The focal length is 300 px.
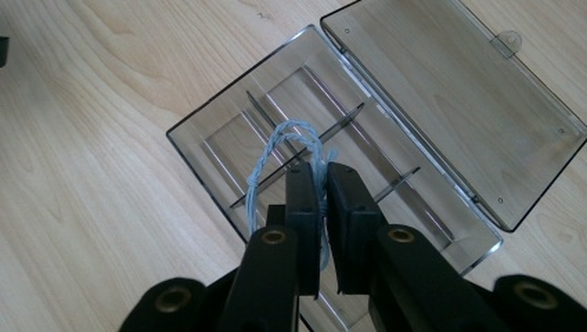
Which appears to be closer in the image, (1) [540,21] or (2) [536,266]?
(2) [536,266]

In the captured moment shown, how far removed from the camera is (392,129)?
234 mm

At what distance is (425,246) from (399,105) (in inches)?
7.56

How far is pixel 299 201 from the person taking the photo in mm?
81

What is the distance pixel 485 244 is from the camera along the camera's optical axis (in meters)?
0.22

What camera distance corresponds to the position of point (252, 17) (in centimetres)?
25.4

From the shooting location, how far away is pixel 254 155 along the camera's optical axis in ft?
0.77

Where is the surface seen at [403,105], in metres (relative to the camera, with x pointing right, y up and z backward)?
(0.087, 0.047, -0.237)

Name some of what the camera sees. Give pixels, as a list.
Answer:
- open clear compartment box [209, 147]
- pale blue twisted cord [283, 130]

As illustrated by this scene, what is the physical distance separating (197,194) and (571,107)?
0.985 ft

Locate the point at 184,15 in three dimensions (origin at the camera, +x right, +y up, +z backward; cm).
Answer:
(-9.3, 12.9, -25.6)

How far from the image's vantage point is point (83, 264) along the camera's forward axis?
0.749ft

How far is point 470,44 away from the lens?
243 millimetres

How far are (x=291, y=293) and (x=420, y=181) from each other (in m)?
0.20

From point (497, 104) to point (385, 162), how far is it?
102 mm

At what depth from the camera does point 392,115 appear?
0.23 meters

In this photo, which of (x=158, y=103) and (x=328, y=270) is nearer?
(x=328, y=270)
